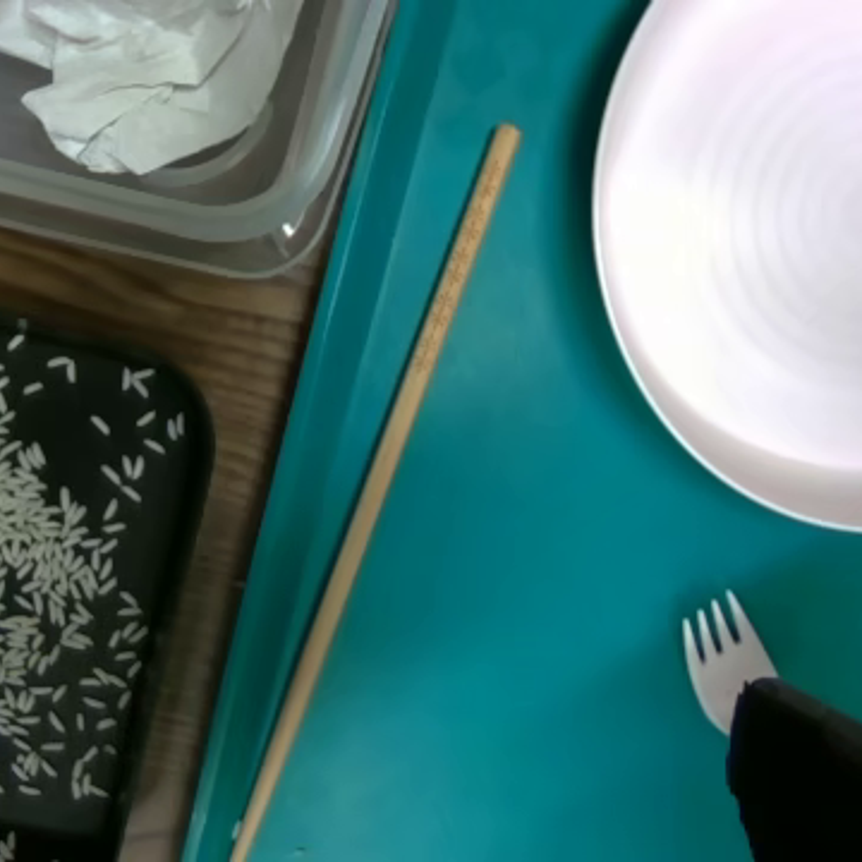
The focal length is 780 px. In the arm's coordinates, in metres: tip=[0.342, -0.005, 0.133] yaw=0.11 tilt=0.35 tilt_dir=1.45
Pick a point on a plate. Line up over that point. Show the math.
Plate: pixel (858, 164)
Going straight down, the gripper lands at: (323, 492)
Error right in the image ≈ 0.156 m
Error up in the image ≈ 0.097 m
Image right, in the arm's axes = (cos(yaw), sin(yaw)) = (cos(0.11), sin(0.11)) = (0.994, 0.110)
Image up, in the arm's axes = (-sin(yaw), cos(yaw)) = (-0.110, 0.994)
Move = error right * image right + error up * image up = 0.156 * (0.994, 0.110) + 0.097 * (-0.110, 0.994) = (0.144, 0.114) m
Goal = tip + move = (0.342, -0.005) + (0.144, 0.114) = (0.486, 0.109) m
Length of the move = sqrt(0.144^2 + 0.114^2) = 0.184 m
Lined up to begin with (within 0.02 m)? 0.184 >= 0.02, so no
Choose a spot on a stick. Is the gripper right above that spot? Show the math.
Stick: pixel (508, 140)
Going straight down, the gripper lands at: (323, 492)
Error right in the image ≈ 0.051 m
Error up in the image ≈ 0.100 m
Image right, in the arm's axes = (cos(yaw), sin(yaw)) = (cos(0.11), sin(0.11)) = (0.994, 0.110)
Image up, in the arm's axes = (-sin(yaw), cos(yaw)) = (-0.110, 0.994)
Move = error right * image right + error up * image up = 0.051 * (0.994, 0.110) + 0.100 * (-0.110, 0.994) = (0.040, 0.105) m
Goal = tip + move = (0.342, -0.005) + (0.040, 0.105) = (0.382, 0.100) m
Length of the move = sqrt(0.040^2 + 0.105^2) = 0.112 m
Lined up (within 0.02 m)? 0.112 >= 0.02, so no
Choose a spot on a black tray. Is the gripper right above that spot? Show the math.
Black tray: pixel (130, 391)
Going straight down, the gripper lands at: (323, 492)
Error right in the image ≈ -0.055 m
Error up in the image ≈ 0.029 m
Image right, in the arm's axes = (cos(yaw), sin(yaw)) = (cos(0.11), sin(0.11)) = (0.994, 0.110)
Image up, in the arm's axes = (-sin(yaw), cos(yaw)) = (-0.110, 0.994)
Move = error right * image right + error up * image up = -0.055 * (0.994, 0.110) + 0.029 * (-0.110, 0.994) = (-0.058, 0.023) m
Goal = tip + move = (0.342, -0.005) + (-0.058, 0.023) = (0.284, 0.018) m
Length of the move = sqrt((-0.058)^2 + 0.023^2) = 0.062 m
Lined up (within 0.02 m)? 0.062 >= 0.02, so no
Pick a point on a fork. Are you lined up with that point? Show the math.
Fork: pixel (731, 662)
Going straight down, the gripper lands at: (323, 492)
Error right in the image ≈ 0.127 m
Error up in the image ≈ -0.054 m
Image right, in the arm's axes = (cos(yaw), sin(yaw)) = (cos(0.11), sin(0.11)) = (0.994, 0.110)
Image up, in the arm's axes = (-sin(yaw), cos(yaw)) = (-0.110, 0.994)
Move = error right * image right + error up * image up = 0.127 * (0.994, 0.110) + (-0.054) * (-0.110, 0.994) = (0.132, -0.040) m
Goal = tip + move = (0.342, -0.005) + (0.132, -0.040) = (0.474, -0.045) m
Length of the move = sqrt(0.132^2 + (-0.040)^2) = 0.138 m
Lined up (within 0.02 m)? 0.138 >= 0.02, so no
